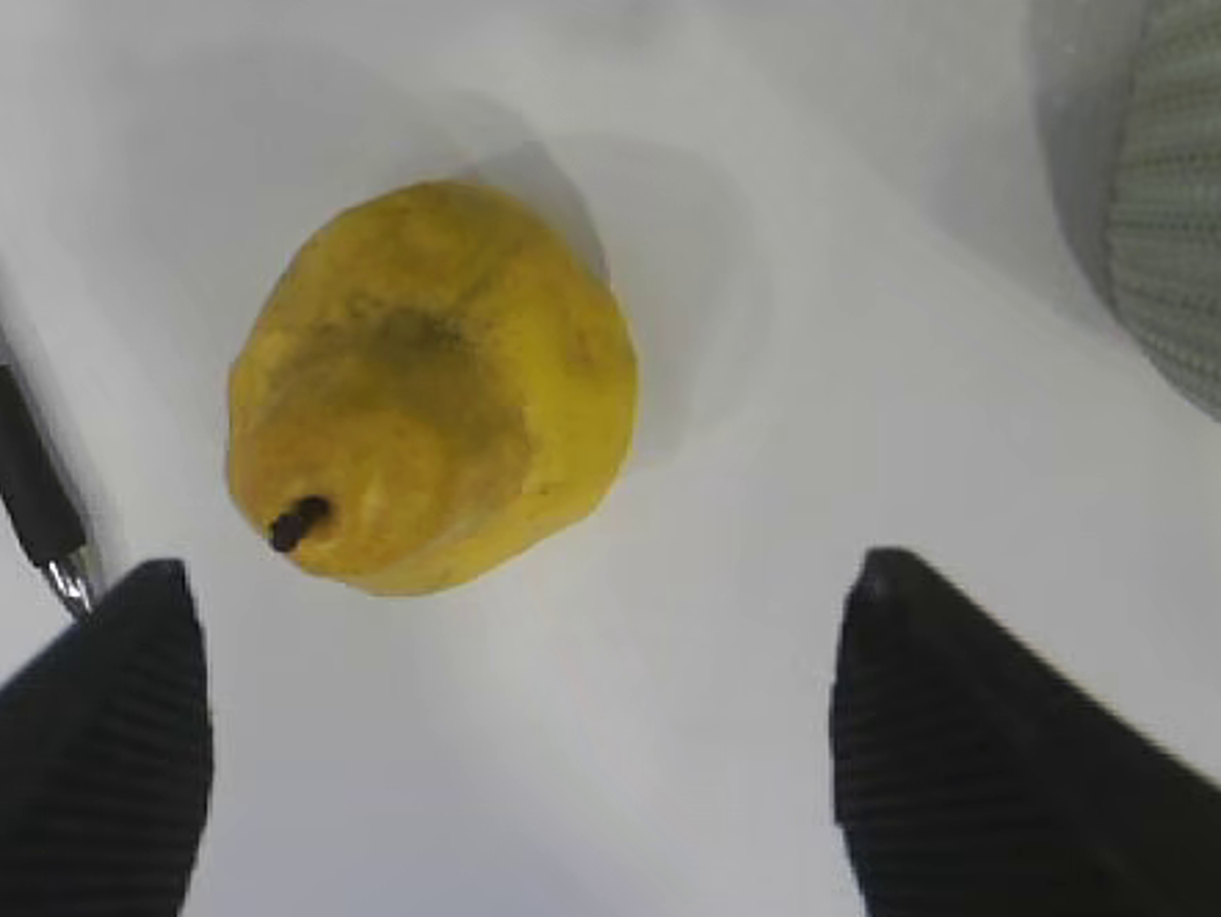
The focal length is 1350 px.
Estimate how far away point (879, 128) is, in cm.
27.2
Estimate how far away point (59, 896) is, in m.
0.085
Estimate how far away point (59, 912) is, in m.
0.085
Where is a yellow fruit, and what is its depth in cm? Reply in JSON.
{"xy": [432, 388], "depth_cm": 19.9}
